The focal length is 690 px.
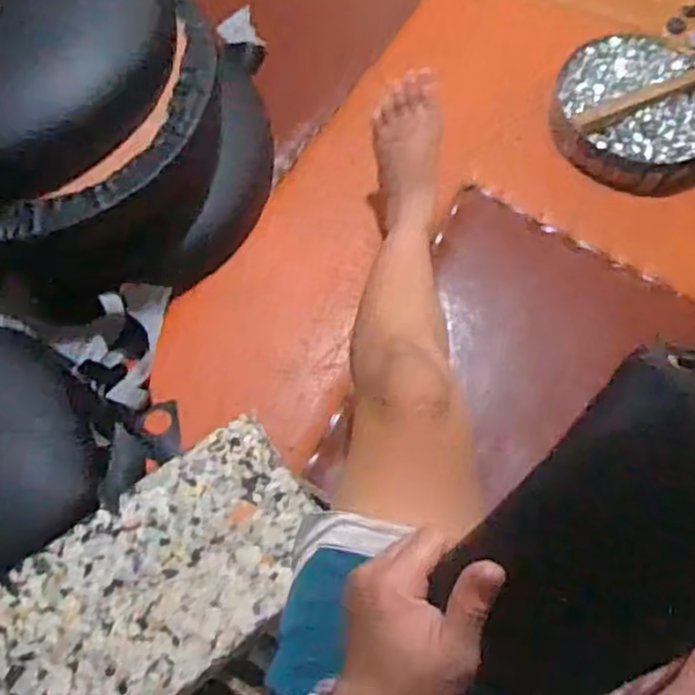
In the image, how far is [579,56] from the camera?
1058mm

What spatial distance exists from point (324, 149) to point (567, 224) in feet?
1.257

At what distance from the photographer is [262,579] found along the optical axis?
0.711 m

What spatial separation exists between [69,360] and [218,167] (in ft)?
1.043

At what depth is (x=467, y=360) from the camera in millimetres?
927

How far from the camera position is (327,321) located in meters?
0.974

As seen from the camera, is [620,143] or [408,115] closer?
[408,115]

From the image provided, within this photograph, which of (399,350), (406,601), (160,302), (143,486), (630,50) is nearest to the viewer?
(406,601)

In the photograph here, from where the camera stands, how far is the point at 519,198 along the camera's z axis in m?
1.040

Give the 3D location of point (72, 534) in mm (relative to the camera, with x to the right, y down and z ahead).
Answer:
(-279, 191, 727)

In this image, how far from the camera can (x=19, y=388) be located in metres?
0.824

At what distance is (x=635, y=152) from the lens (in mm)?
1009

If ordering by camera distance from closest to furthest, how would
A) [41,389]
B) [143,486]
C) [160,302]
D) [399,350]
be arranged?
[399,350]
[143,486]
[41,389]
[160,302]

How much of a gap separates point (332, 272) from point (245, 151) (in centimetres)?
20.5

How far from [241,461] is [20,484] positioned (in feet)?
0.830

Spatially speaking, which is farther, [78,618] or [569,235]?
[569,235]

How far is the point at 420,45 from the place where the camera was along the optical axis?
1.121 metres

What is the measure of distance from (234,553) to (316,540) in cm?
16.4

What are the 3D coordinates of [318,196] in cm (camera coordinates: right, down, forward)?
(-4.1, -22.2, 102.3)

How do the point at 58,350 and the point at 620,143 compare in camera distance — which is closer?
the point at 58,350

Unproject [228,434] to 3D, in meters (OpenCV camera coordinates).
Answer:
(-0.128, 0.095, 0.764)

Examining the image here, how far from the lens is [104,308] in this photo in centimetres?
89.4

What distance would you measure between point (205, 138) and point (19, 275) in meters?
0.297
